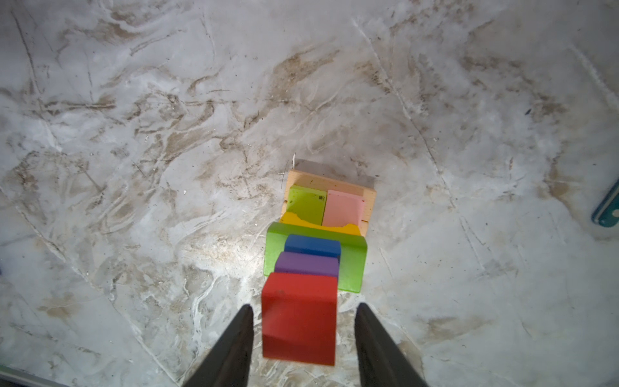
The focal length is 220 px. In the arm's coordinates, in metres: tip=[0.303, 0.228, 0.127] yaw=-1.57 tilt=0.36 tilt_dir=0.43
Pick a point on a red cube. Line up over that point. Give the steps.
Red cube: pixel (299, 297)
Going straight down, the gripper lands at: (302, 315)
Error right in the image ≈ 0.000 m
Error up in the image ≈ 0.014 m
Image right, in the arm's axes = (cos(yaw), sin(yaw)) = (cos(-1.57), sin(-1.57)) = (0.001, -1.000)
Image up, in the arm's axes = (-sin(yaw), cos(yaw)) = (1.000, 0.001)
Move = error right · image right + error up · image up = 0.000 · (0.001, -1.000) + 0.014 · (1.000, 0.001) = (0.014, 0.000) m
Goal = tip + move = (0.303, 0.228) + (0.014, 0.000) = (0.317, 0.228) m
Distance to move = √(0.014² + 0.000²) = 0.014 m
Lined up before the move (within 0.02 m)? 0.014 < 0.02, so yes
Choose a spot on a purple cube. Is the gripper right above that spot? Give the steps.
Purple cube: pixel (293, 262)
Going straight down, the gripper lands at: (302, 315)
Error right in the image ≈ -0.006 m
Error up in the image ≈ 0.018 m
Image right, in the arm's axes = (cos(yaw), sin(yaw)) = (cos(-1.57), sin(-1.57)) = (0.001, -1.000)
Image up, in the arm's axes = (-sin(yaw), cos(yaw)) = (1.000, 0.001)
Move = error right · image right + error up · image up = -0.006 · (0.001, -1.000) + 0.018 · (1.000, 0.001) = (0.018, 0.006) m
Goal = tip + move = (0.303, 0.228) + (0.018, 0.006) = (0.321, 0.234) m
Distance to move = √(0.018² + 0.006²) = 0.019 m
Lined up (within 0.02 m)? 0.019 < 0.02, so yes
